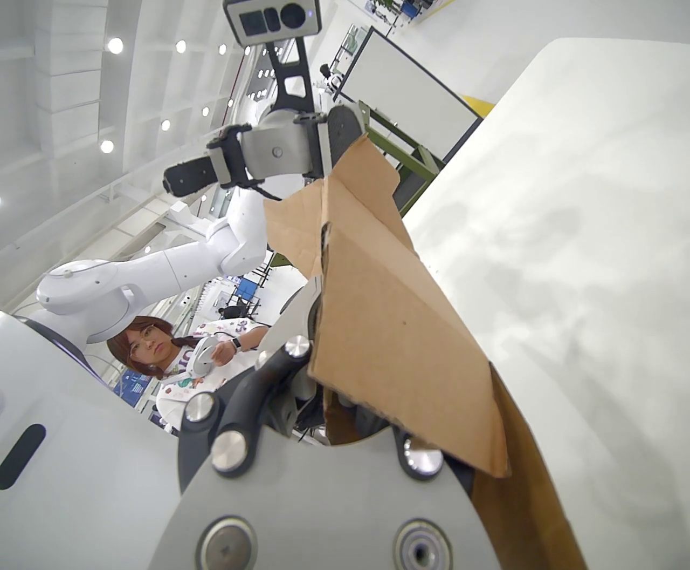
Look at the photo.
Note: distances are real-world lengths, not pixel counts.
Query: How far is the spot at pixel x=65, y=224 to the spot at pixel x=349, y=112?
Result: 6.01 meters
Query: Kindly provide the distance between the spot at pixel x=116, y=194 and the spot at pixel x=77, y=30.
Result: 2.71 meters
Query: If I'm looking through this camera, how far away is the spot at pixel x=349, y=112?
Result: 0.17 meters
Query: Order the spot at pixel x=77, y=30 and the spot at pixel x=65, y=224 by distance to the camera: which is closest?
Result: the spot at pixel x=77, y=30
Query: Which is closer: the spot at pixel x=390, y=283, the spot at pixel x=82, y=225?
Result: the spot at pixel x=390, y=283
